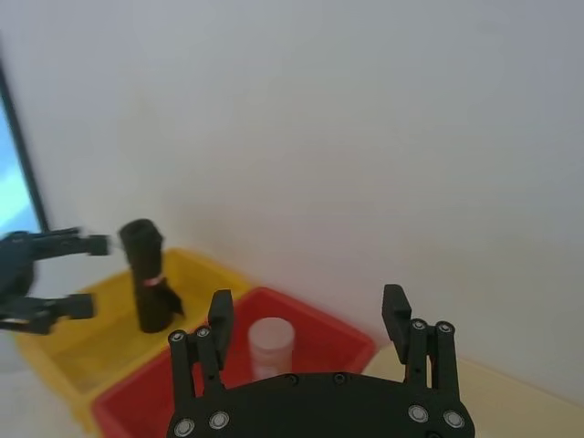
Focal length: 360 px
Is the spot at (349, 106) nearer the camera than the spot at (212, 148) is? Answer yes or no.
Yes.
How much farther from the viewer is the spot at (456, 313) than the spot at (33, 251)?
That's about 5.4cm.
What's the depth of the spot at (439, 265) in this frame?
Looks like 35.6cm.
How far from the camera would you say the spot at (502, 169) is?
30.2cm.
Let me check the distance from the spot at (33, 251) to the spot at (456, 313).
Roughly 39.8cm in a straight line.
